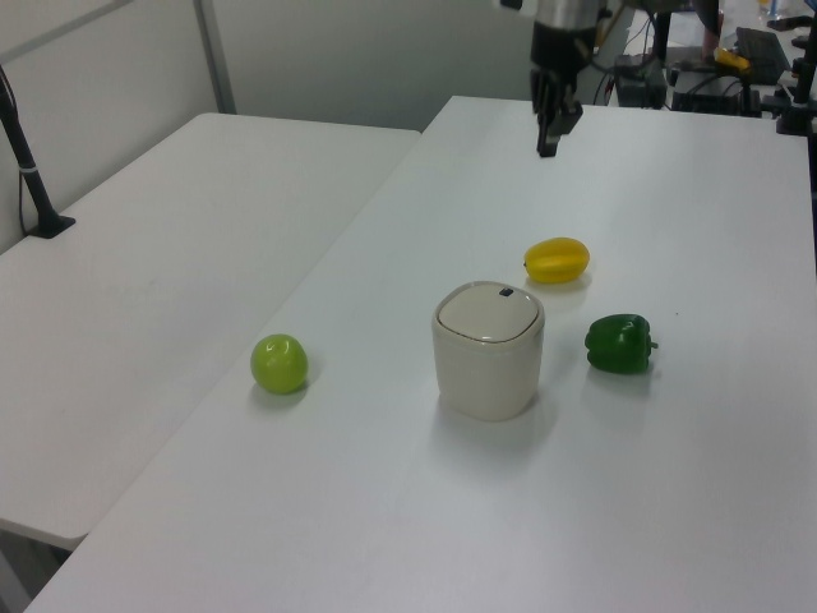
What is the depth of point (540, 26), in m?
0.92
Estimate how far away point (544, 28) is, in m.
0.92
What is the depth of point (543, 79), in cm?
97.7
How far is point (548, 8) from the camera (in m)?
0.88
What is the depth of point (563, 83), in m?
0.94
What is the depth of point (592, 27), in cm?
92.4
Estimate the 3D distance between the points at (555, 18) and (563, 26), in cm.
1.2
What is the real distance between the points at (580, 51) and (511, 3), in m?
0.10
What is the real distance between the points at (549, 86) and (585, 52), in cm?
5.9
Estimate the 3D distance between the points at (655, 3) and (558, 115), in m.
0.20
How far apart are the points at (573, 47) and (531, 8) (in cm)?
6.7
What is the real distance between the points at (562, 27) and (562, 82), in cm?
6.4
